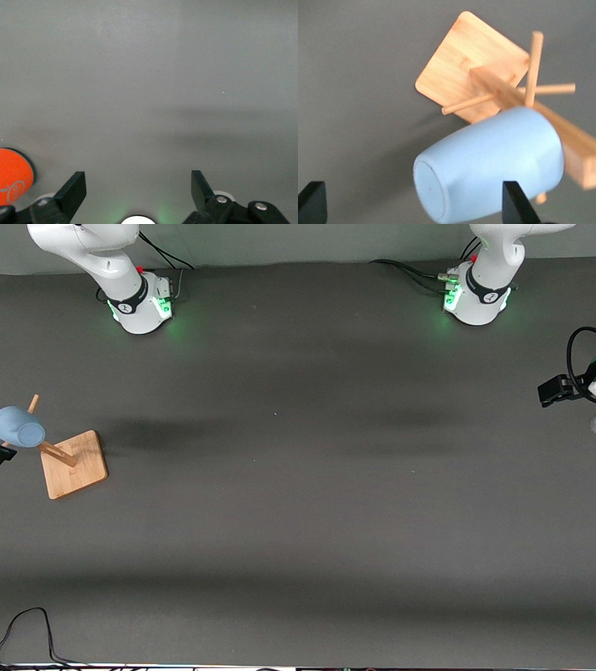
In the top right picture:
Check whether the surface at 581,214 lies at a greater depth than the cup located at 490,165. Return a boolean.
true

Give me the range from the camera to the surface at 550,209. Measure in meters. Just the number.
0.65

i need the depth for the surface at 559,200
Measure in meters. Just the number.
0.64

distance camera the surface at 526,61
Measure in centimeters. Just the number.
52

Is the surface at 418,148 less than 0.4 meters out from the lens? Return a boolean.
false

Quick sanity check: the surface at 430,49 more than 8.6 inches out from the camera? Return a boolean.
true

